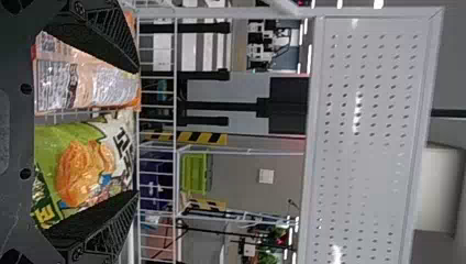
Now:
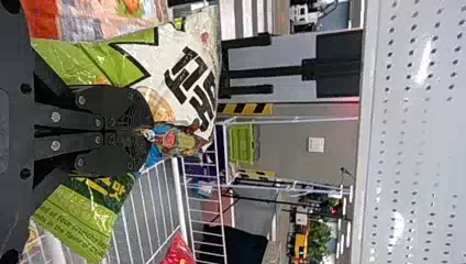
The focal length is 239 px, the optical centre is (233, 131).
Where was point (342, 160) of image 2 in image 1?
[289, 191]
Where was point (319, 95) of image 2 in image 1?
[270, 131]
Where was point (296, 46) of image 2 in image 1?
[251, 85]
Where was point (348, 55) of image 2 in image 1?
[298, 98]
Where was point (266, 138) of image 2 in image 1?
[219, 168]
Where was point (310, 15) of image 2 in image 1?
[265, 54]
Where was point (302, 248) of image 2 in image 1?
out of view
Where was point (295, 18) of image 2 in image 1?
[251, 55]
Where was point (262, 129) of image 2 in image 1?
[215, 159]
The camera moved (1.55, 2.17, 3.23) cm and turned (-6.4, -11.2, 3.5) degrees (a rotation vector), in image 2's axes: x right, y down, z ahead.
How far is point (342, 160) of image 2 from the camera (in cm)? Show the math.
Same point in image 1: (289, 191)
Lens distortion: small
Corrected for the turn = (289, 191) rotated by (6.4, 11.2, -3.5) degrees = (343, 161)
Disparity in x = 343 - 342 = 1 px, too small to triangulate
Depth by eye ≈ 196.4 cm
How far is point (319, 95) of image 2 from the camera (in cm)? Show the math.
Same point in image 1: (270, 131)
Lens distortion: small
Corrected for the turn = (270, 131) rotated by (6.4, 11.2, -3.5) degrees = (320, 100)
Disparity in y = 100 - 95 = 5 px, too small to triangulate
Depth by eye ≈ 135.6 cm
